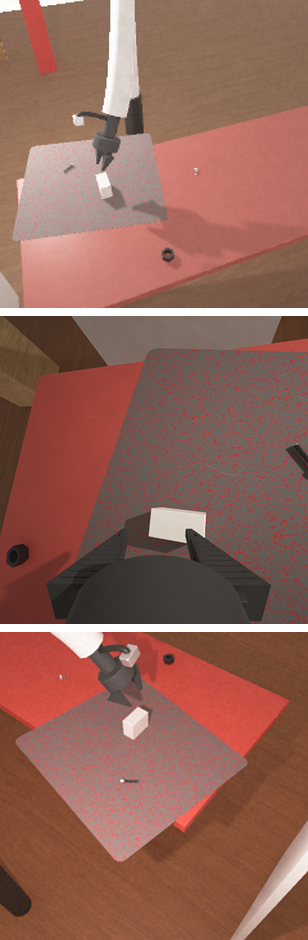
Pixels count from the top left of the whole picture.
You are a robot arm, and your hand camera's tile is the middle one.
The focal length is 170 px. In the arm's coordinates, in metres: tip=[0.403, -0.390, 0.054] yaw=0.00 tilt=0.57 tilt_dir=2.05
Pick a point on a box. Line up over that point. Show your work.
Box: at (175, 523)
Where the gripper would land: (172, 523)
Gap right in the picture ≈ 0.004 m
Gap up in the picture ≈ 0.000 m
Picture right, in the arm's axes = (cos(yaw), sin(yaw)) = (cos(0.00), sin(0.00)) = (1.000, 0.000)
Picture up, in the arm's axes = (-sin(yaw), cos(yaw)) = (0.000, 1.000)
Move = gap right × picture right + gap up × picture up = 0.004 × (1.000, 0.000) + 0.000 × (0.000, 1.000) = (0.004, 0.000) m
New position = tip + move = (0.403, -0.390) + (0.004, 0.000) = (0.407, -0.390) m
Length of the move = √(0.004² + 0.000²) = 0.004 m
Lined up to begin with (within 0.02 m)? 0.004 < 0.02, so yes
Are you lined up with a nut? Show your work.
Nut: at (21, 555)
Where the gripper would land: (172, 523)
Gap right in the picture ≈ -0.288 m
Gap up in the picture ≈ -0.069 m
Picture right, in the arm's axes = (cos(yaw), sin(yaw)) = (cos(0.00), sin(0.00)) = (1.000, 0.000)
Picture up, in the arm's axes = (-sin(yaw), cos(yaw)) = (0.000, 1.000)
Move = gap right × picture right + gap up × picture up = -0.288 × (1.000, 0.000) + (-0.069) × (0.000, 1.000) = (-0.288, -0.069) m
New position = tip + move = (0.403, -0.390) + (-0.288, -0.069) = (0.115, -0.459) m
Length of the move = √((-0.288)² + (-0.069)²) = 0.296 m
Lined up (within 0.02 m)? 0.296 ≥ 0.02, so no
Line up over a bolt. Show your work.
Bolt: at (301, 452)
Where the gripper would land: (172, 523)
Gap right in the picture ≈ 0.155 m
Gap up in the picture ≈ 0.085 m
Picture right, in the arm's axes = (cos(yaw), sin(yaw)) = (cos(0.00), sin(0.00)) = (1.000, 0.000)
Picture up, in the arm's axes = (-sin(yaw), cos(yaw)) = (0.000, 1.000)
Move = gap right × picture right + gap up × picture up = 0.155 × (1.000, 0.000) + 0.085 × (0.000, 1.000) = (0.155, 0.085) m
New position = tip + move = (0.403, -0.390) + (0.155, 0.085) = (0.558, -0.305) m
Length of the move = √(0.155² + 0.085²) = 0.177 m
Lined up to begin with (within 0.02 m)? 0.177 ≥ 0.02, so no
